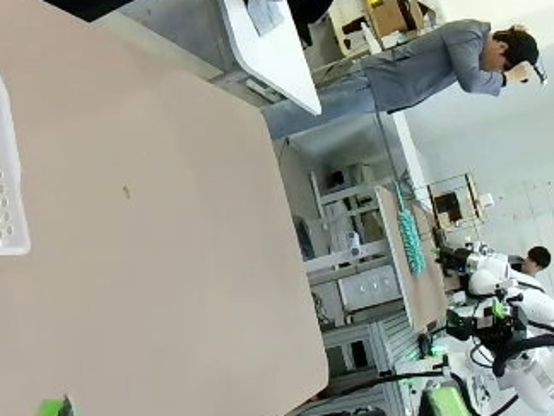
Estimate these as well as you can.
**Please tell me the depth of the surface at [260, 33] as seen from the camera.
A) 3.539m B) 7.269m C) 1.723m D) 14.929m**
C)

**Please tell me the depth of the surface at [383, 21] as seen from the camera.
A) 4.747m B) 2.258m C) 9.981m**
A)

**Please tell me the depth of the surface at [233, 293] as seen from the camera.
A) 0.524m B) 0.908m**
B)

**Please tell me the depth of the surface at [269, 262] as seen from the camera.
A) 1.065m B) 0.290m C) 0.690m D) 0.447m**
A)

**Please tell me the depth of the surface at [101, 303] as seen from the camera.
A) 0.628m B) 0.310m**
A)

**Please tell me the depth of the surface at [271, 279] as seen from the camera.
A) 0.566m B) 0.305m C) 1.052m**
C)

